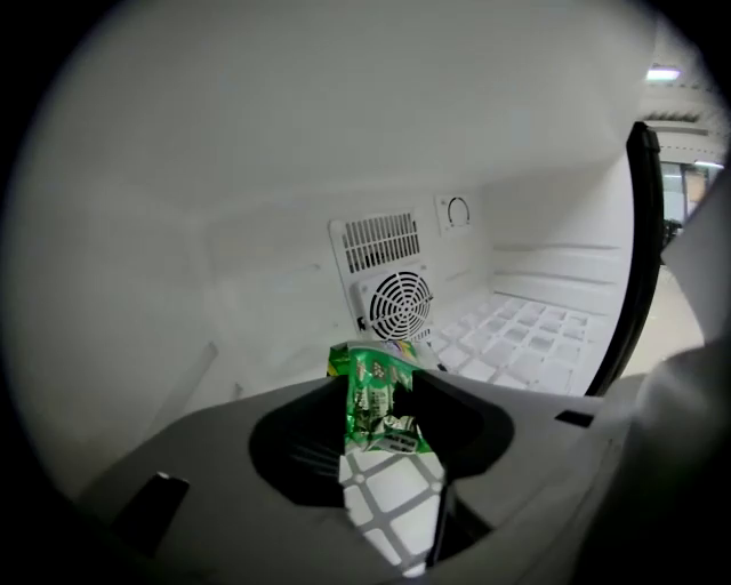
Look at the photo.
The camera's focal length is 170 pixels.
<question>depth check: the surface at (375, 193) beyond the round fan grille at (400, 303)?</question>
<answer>no</answer>
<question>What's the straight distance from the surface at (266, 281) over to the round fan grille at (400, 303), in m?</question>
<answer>Around 0.127 metres, point to point.</answer>
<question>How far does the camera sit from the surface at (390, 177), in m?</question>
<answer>The surface at (390, 177) sits about 0.135 metres away.</answer>
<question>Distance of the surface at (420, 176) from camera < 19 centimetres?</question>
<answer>yes</answer>
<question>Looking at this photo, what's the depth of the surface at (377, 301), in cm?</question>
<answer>17.0 centimetres from the camera.</answer>
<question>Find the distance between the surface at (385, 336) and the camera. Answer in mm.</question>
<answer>Somewhere near 177 millimetres.</answer>
